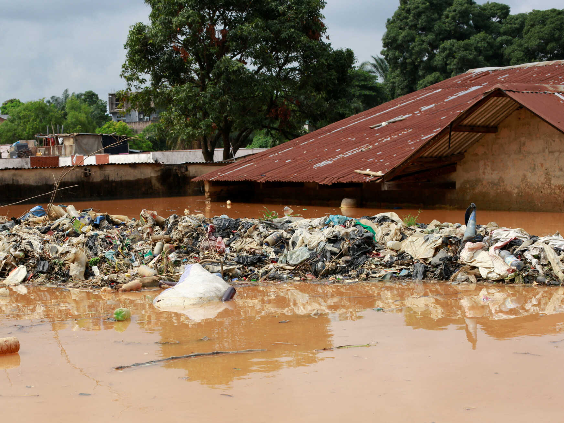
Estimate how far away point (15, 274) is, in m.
7.742
